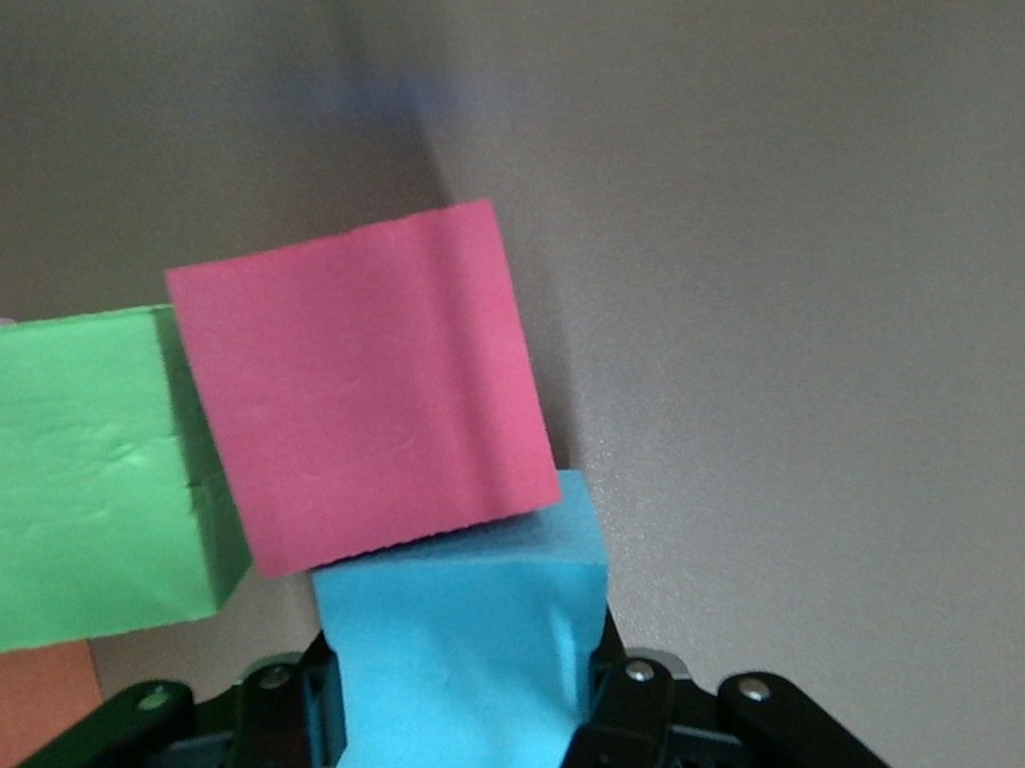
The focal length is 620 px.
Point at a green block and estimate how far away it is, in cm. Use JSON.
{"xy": [96, 482], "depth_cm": 10.4}
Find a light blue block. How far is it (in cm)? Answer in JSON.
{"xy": [466, 642], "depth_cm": 11.9}
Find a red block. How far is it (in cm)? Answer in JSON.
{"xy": [361, 408], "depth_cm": 10.7}
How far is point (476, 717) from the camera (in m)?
0.123
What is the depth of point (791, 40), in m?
0.173
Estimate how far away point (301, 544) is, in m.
0.109
